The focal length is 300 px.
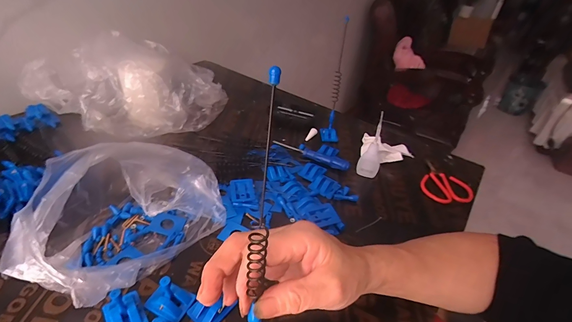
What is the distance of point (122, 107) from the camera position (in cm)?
53.2

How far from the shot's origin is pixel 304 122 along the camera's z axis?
63.5cm

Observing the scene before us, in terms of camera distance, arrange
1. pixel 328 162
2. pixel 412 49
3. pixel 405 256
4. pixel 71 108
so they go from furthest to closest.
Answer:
pixel 412 49 > pixel 71 108 > pixel 328 162 > pixel 405 256

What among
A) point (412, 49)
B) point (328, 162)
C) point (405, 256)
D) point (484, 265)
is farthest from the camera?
point (412, 49)

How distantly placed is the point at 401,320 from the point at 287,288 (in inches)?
7.66

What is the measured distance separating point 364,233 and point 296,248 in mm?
226

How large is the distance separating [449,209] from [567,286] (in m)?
0.200

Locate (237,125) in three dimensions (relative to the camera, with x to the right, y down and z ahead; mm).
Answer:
(-103, -74, 624)

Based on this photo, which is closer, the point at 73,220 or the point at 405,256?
the point at 405,256

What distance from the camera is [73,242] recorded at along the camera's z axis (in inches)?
13.89

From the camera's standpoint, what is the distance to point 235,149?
1.761 feet

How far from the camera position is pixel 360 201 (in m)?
0.469

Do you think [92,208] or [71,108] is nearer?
[92,208]

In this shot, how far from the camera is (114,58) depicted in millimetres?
595

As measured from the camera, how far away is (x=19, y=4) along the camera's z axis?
565 millimetres

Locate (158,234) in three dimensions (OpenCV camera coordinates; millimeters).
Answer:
(-166, 96, 383)

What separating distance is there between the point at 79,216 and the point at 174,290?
160mm

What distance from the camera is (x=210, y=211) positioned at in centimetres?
40.1

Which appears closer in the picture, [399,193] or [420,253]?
[420,253]

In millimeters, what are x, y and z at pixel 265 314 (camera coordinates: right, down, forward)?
(-14, 105, 202)

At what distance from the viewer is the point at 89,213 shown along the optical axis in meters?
0.372

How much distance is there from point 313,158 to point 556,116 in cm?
220.6

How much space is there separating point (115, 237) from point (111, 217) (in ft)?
0.111
